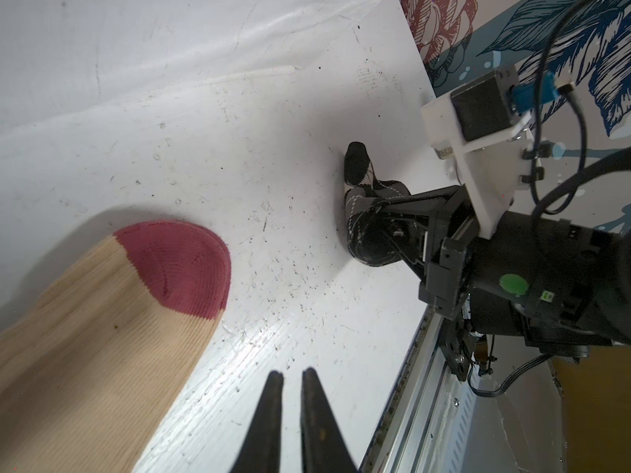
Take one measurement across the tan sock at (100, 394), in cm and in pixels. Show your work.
True span ≈ 8.1 cm
Edge pixels: (26, 313), (146, 445)
Span in pixels = √((146 − 26)² + (445 − 313)²) = 178 px
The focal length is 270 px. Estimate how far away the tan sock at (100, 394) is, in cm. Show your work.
Distance = focal length × true span ÷ span in pixels = 270 × 8.1 ÷ 178 = 12.3 cm
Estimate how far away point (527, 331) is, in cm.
34.2
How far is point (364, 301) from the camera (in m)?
0.271
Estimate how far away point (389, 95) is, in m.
0.395
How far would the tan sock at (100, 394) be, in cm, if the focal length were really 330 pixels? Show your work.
Distance = focal length × true span ÷ span in pixels = 330 × 8.1 ÷ 178 = 15.0 cm
